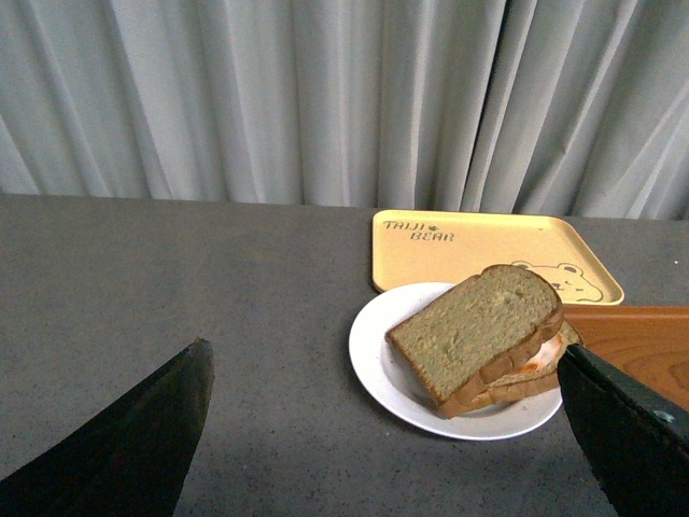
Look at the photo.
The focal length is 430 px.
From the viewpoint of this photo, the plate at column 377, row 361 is forty-one centimetres away.
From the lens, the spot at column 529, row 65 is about fifty-nine centimetres away.
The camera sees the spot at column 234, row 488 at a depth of thirty-two centimetres.
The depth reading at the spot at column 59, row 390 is thirty-nine centimetres.
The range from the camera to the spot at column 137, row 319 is forty-nine centimetres.
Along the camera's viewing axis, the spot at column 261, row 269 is fifty-eight centimetres out.
